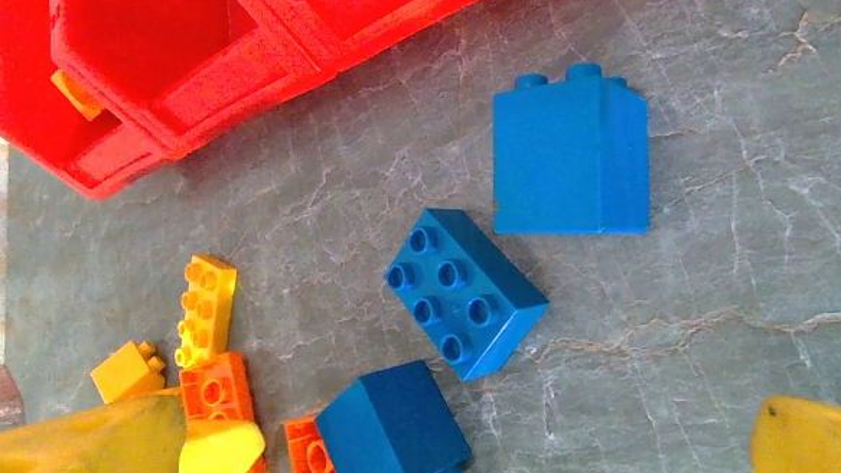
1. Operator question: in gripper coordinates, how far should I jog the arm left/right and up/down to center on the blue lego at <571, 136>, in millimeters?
Move the gripper 25 mm right and 28 mm up.
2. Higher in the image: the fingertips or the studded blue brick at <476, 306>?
The studded blue brick at <476, 306> is higher in the image.
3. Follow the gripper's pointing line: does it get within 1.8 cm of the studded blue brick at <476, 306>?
no
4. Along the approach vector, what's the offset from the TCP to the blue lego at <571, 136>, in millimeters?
65 mm more.
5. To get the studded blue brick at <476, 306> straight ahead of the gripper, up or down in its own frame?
Move the gripper down.
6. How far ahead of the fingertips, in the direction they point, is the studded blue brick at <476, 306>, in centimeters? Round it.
7 cm from the fingertips.
